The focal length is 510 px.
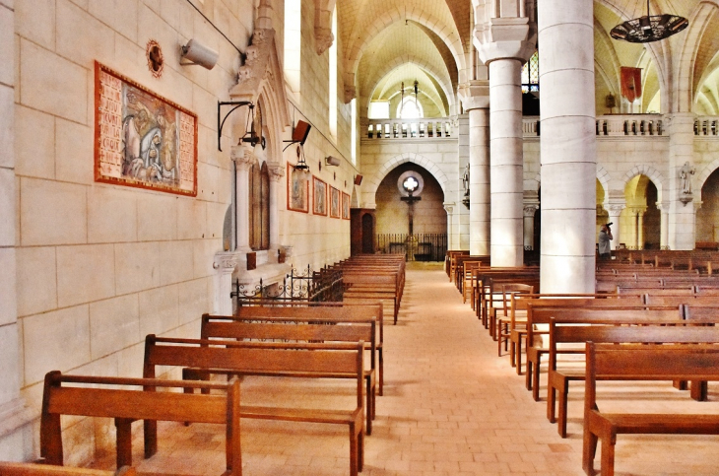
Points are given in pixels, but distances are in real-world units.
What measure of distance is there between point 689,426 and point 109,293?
3873mm

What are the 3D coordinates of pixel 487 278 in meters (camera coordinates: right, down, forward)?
(2.20, 0.70, 8.79)

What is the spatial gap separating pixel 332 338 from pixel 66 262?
7.09 feet

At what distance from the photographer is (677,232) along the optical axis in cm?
1861

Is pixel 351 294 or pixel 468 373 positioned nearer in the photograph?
pixel 468 373

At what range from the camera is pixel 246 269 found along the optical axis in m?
6.58

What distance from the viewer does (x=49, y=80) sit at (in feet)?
10.4

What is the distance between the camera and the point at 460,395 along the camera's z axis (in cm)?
506

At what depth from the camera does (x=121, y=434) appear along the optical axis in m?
3.04

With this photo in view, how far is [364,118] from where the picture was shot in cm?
2261

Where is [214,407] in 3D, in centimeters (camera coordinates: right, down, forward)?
(-69, 80, 242)

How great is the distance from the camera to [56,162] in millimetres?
3219

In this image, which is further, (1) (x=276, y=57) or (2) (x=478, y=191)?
(2) (x=478, y=191)

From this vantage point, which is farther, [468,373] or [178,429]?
[468,373]

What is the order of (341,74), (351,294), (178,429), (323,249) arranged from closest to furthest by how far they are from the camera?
(178,429)
(351,294)
(323,249)
(341,74)

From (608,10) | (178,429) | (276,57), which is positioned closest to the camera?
(178,429)

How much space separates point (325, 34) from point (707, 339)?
34.5 feet

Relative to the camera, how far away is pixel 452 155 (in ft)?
74.1

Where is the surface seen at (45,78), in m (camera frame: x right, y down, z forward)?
(-1.93, -0.98, 3.13)

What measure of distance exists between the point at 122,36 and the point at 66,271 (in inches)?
75.4

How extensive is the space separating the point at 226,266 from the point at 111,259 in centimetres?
219

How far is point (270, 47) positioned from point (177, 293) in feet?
12.9

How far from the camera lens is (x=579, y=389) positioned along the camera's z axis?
5.12 meters
